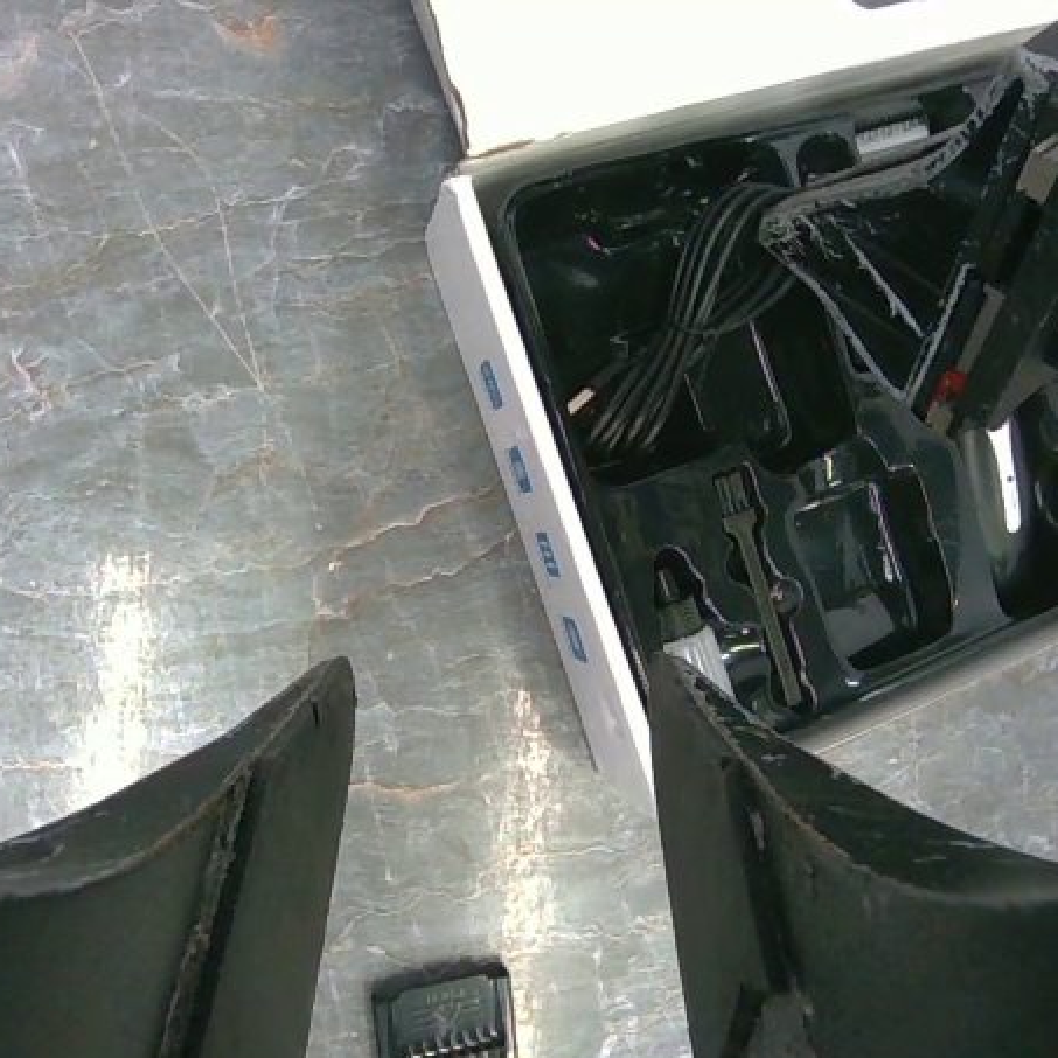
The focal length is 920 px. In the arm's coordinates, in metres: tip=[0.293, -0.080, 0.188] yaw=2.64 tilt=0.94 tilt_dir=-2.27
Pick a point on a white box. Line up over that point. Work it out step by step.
White box: pixel (552, 82)
Where the gripper would land: (378, 634)
Error right in the image ≈ 0.044 m
Error up in the image ≈ 0.165 m
Image right, in the arm's axes = (cos(yaw), sin(yaw)) = (cos(2.64), sin(2.64)) = (-0.877, 0.481)
Image up, in the arm's axes = (-sin(yaw), cos(yaw)) = (-0.481, -0.877)
Move = error right * image right + error up * image up = 0.044 * (-0.877, 0.481) + 0.165 * (-0.481, -0.877) = (-0.118, -0.124) m
New position = tip + move = (0.293, -0.080) + (-0.118, -0.124) = (0.175, -0.204) m
Distance to move = sqrt((-0.118)^2 + (-0.124)^2) = 0.171 m
Already lined up (within 0.02 m)? 0.171 >= 0.02, so no
